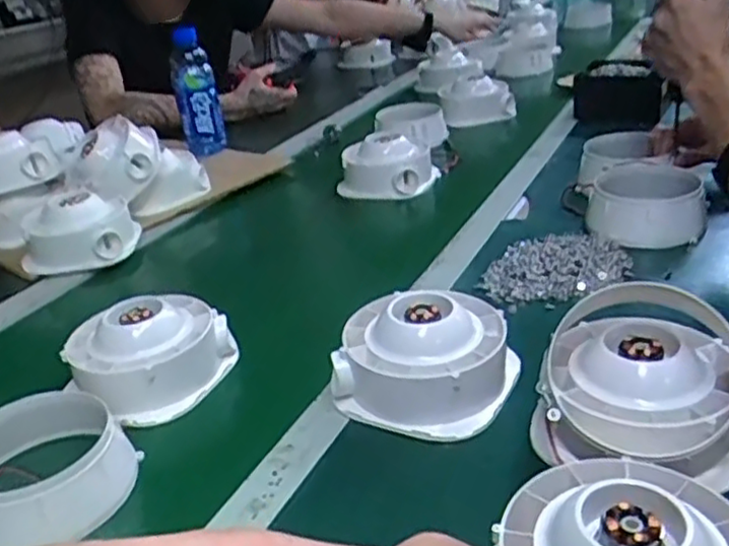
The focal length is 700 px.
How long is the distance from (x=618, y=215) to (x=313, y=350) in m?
1.492

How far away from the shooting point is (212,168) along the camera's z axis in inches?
46.12

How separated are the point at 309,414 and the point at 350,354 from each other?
5.9 centimetres

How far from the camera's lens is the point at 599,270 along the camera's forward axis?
2.288 feet

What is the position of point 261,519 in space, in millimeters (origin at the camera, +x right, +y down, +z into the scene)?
(-69, 164, 469)

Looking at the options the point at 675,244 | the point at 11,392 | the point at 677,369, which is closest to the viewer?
the point at 677,369

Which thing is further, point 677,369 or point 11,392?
point 11,392

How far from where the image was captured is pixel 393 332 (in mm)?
543

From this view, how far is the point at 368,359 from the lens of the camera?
1.751ft

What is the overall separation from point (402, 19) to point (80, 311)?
1.103 m

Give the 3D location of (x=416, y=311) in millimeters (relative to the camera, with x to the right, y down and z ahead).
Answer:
(41, 30, 556)

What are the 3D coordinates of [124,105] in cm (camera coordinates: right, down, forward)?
(-46.0, -32.2, 134.7)

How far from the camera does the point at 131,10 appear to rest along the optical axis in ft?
4.645

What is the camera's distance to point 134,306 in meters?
0.626

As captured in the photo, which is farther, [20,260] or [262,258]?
[262,258]

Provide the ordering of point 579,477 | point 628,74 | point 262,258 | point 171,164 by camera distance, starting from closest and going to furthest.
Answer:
point 579,477
point 171,164
point 628,74
point 262,258

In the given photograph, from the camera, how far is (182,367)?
0.595 metres

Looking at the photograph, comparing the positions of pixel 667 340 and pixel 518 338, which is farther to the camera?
pixel 518 338

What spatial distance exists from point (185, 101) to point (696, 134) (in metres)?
0.775

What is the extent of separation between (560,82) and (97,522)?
1100 millimetres

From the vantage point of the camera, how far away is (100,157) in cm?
93.7

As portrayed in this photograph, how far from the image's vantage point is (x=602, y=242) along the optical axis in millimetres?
735

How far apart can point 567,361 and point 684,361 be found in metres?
0.079
